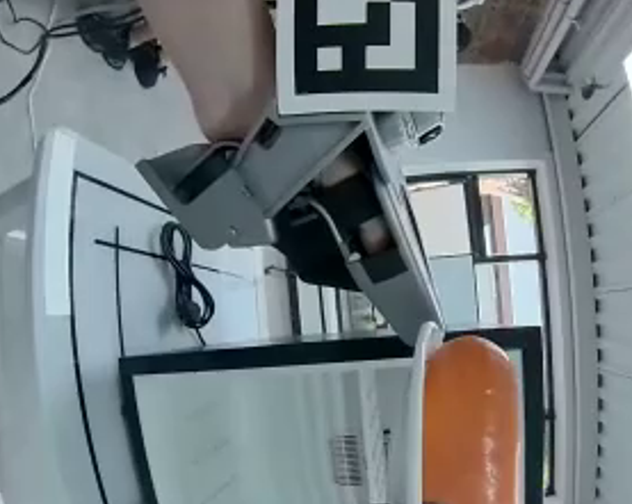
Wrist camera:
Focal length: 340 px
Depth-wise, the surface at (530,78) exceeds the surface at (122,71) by 1.42 meters.
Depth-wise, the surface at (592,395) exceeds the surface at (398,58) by 2.20 meters.
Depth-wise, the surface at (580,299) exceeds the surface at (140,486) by 2.17 meters.
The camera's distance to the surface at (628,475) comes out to 1.62 meters.
